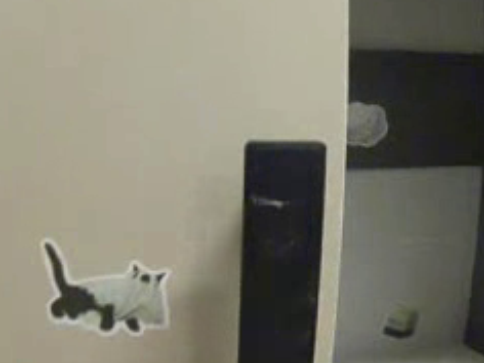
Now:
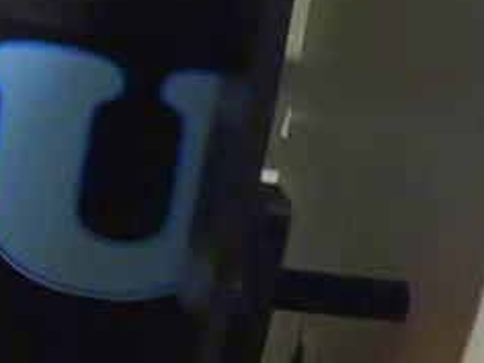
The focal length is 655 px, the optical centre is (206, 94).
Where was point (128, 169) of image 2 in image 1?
out of view
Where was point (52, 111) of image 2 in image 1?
out of view
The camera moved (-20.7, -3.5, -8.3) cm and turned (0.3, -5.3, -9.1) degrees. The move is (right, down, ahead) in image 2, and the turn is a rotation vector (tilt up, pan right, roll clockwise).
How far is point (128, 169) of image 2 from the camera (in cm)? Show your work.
In image 1: out of view, so can't triangulate
Depth ≈ 70.7 cm
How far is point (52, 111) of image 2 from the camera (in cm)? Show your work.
In image 1: out of view, so can't triangulate
Depth ≈ 69.3 cm
